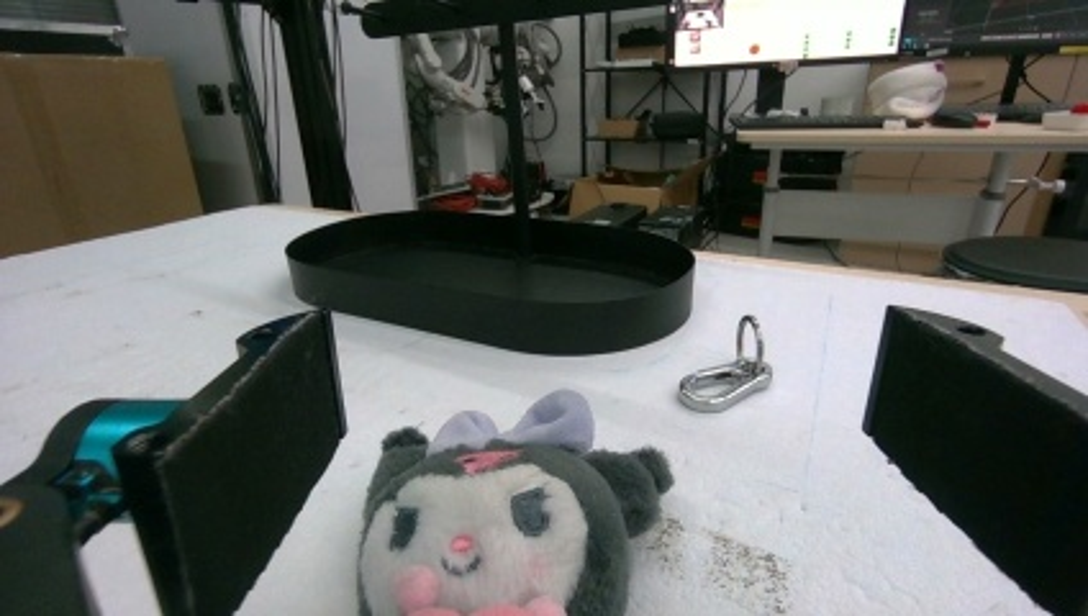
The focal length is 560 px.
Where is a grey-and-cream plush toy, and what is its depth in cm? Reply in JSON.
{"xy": [499, 540], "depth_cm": 11.2}
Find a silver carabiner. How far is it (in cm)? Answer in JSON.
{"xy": [724, 378], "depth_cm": 26.0}
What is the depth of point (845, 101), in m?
1.711
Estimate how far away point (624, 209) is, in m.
2.048
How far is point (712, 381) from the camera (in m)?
0.258
